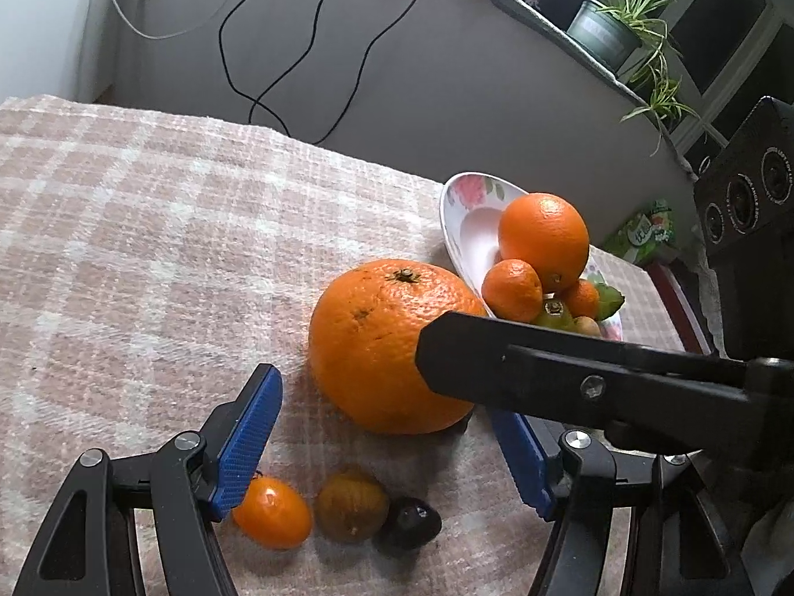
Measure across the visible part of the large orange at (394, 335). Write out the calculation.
True span ≈ 6.5 cm
Edge pixels: (380, 433), (406, 260)
Span in the image = √((406 - 380)² + (433 - 260)²) = 175 px
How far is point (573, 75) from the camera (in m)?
0.482
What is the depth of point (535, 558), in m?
0.130
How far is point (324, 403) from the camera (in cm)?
14.5
